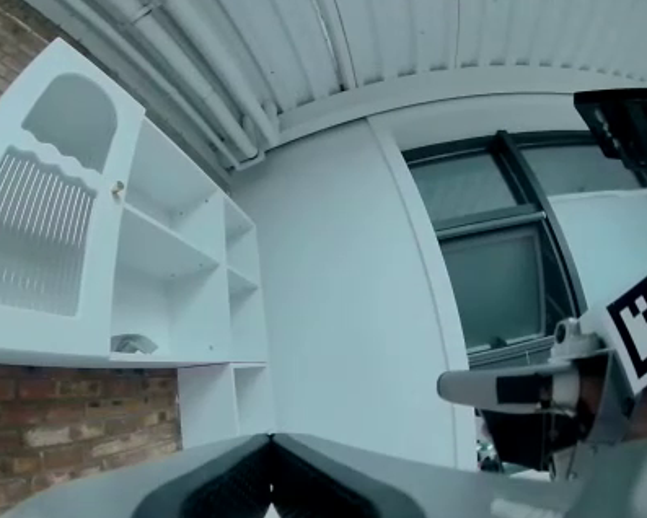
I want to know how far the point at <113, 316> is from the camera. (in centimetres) Roughly 49.6 cm
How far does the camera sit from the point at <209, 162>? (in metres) Roughly 1.504 m
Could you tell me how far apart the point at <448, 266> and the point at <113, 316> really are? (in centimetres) Roughly 171.2 cm
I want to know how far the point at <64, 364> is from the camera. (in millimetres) Roughly 267 mm
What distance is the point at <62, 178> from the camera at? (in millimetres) Roughly 265 mm
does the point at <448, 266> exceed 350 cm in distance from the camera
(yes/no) No
